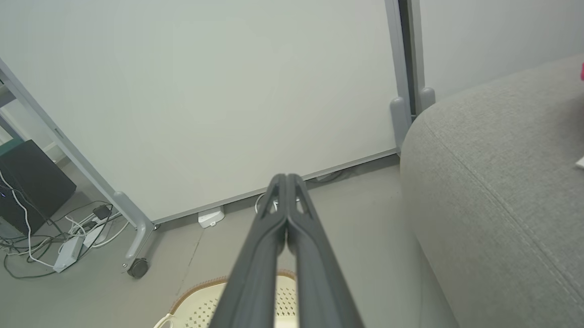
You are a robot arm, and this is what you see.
- How far is point x=425, y=163 from me, looking through this camera in centimetres? Round it.
- 35 cm
- Distance, point x=343, y=227 to point x=489, y=121 in centimetres? Round it.
- 47 cm
- Which one is more distant from the lens: point x=114, y=53 or point x=406, y=188?
- point x=114, y=53
- Which one is less deep in the scene, point x=489, y=121 or point x=343, y=227?
- point x=489, y=121
- what is distance of point x=150, y=261 to the camera
Report lengths in centimetres. Round it.
- 86 cm
- How distant is point x=425, y=163 from point x=114, y=53 in centimetres? Round it.
- 74 cm
- need distance point x=406, y=188 to point x=150, y=261
Report lengths in centimetres. Round it.
- 89 cm
- Need depth of point x=286, y=48 from the camera. Report lengths in centimetres. Round it.
- 61 cm
